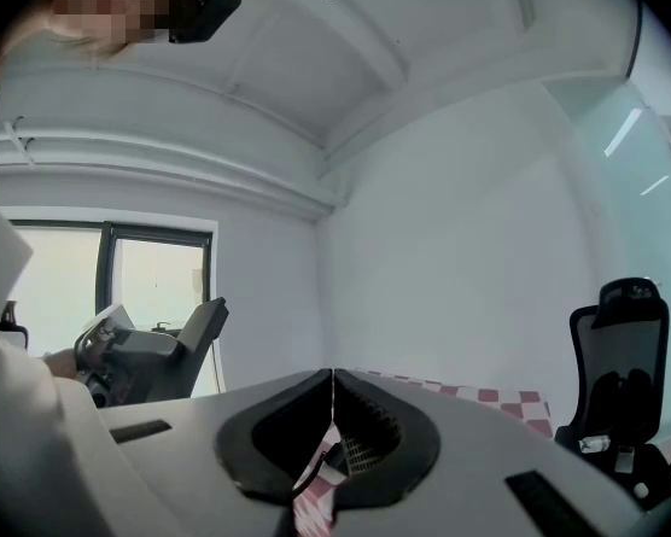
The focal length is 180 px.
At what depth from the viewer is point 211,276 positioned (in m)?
1.35

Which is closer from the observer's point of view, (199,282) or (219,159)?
(219,159)

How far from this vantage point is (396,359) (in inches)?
49.66

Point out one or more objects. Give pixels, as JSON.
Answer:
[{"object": "dark-framed window", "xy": [126, 289]}, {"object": "mesh-backed office chair", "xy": [620, 366]}]

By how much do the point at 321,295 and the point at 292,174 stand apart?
46.99 inches

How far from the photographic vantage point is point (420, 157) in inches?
47.28

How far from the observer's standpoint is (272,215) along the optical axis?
5.542 ft

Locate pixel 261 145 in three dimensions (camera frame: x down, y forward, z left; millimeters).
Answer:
(-1272, 1612, 755)

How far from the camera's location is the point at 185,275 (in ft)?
4.31

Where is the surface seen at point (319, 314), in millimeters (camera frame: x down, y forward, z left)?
(493, 1911, 175)

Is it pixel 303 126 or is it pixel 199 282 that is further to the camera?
pixel 303 126

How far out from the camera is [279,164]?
1.73 metres

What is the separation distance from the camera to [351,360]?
157.3 centimetres

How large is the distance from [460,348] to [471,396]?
2.086 ft

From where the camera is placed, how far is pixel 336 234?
1.80 metres

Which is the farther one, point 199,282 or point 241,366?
point 199,282

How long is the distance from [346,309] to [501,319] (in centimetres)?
119.8

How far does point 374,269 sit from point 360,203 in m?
0.63
